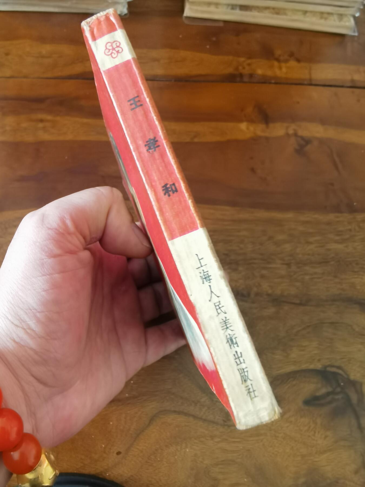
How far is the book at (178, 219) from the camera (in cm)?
15.3
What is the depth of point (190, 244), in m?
0.15
